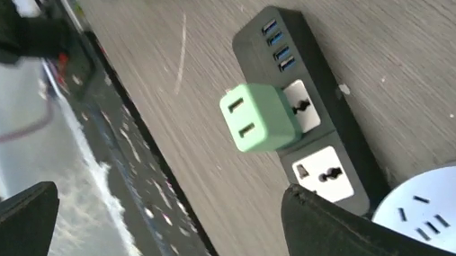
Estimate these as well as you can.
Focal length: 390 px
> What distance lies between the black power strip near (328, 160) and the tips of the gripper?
5.7 inches
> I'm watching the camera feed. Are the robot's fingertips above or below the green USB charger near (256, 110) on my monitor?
below
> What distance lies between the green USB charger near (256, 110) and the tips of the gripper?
4.3 inches
